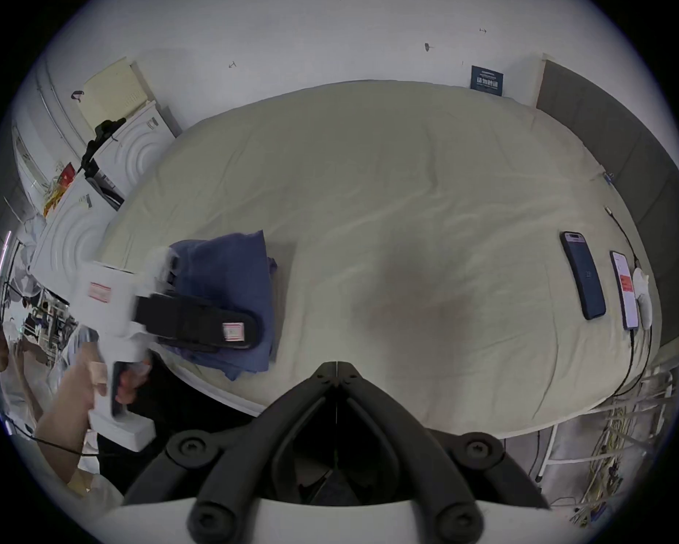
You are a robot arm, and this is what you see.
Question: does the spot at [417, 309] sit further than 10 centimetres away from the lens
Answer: yes

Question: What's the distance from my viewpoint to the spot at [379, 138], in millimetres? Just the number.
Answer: 364

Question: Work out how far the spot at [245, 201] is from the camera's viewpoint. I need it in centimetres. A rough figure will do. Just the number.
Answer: 34

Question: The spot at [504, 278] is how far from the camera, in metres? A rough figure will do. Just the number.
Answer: 0.20

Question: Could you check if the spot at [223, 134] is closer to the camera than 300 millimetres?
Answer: no

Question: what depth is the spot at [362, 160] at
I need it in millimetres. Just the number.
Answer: 334

